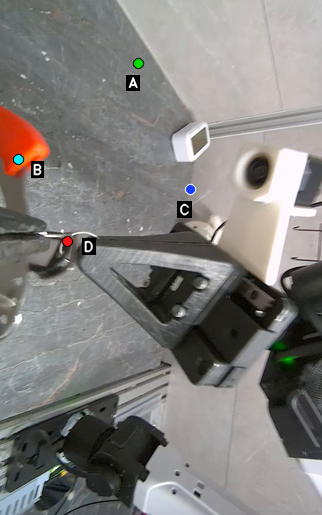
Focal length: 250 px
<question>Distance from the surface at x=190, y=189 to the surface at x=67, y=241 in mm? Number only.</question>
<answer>724</answer>
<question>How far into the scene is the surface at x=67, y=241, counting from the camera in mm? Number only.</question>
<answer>122</answer>
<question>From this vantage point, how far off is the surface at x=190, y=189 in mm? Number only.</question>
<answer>798</answer>
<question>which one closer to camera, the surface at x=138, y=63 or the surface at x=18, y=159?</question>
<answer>surface at x=18, y=159</answer>
